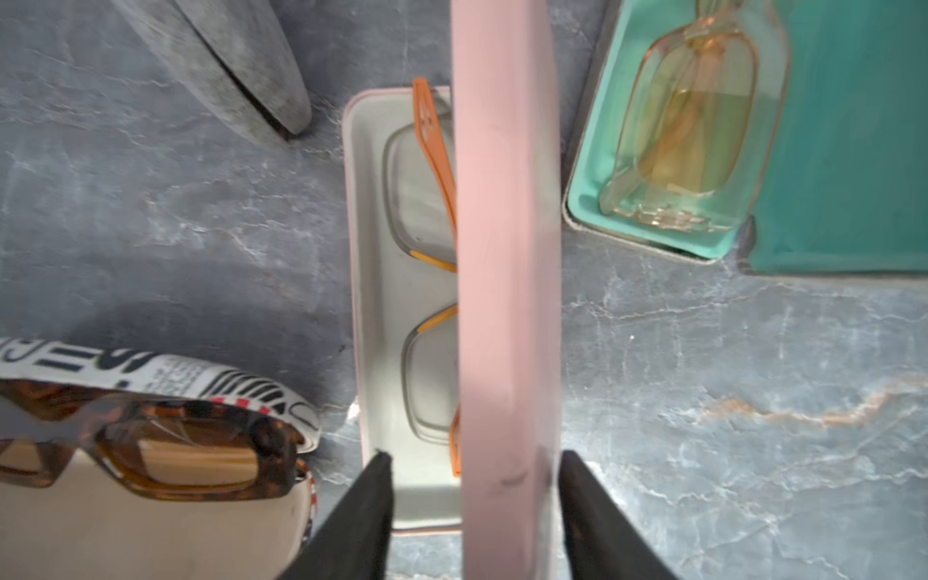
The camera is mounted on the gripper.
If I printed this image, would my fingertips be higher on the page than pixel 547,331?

No.

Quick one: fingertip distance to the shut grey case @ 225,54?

Distance from the claw tips to the shut grey case @ 225,54 is estimated at 126 mm.

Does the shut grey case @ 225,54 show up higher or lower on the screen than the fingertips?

In the image, the shut grey case @ 225,54 appears higher than the fingertips.

